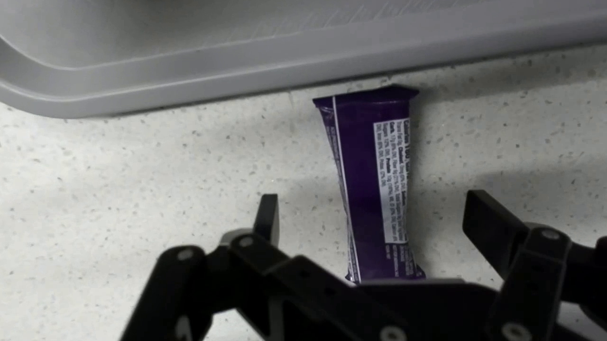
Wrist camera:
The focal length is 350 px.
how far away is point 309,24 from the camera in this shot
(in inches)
6.2
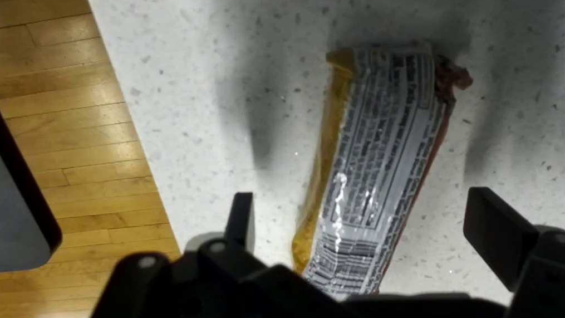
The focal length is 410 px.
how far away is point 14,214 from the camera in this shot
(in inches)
9.7
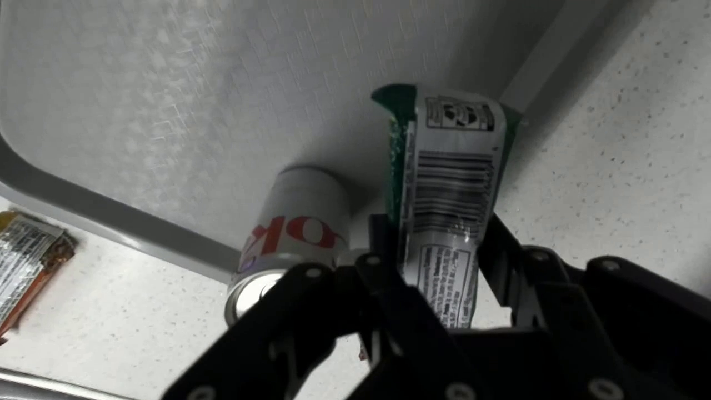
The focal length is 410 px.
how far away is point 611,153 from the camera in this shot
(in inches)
10.3
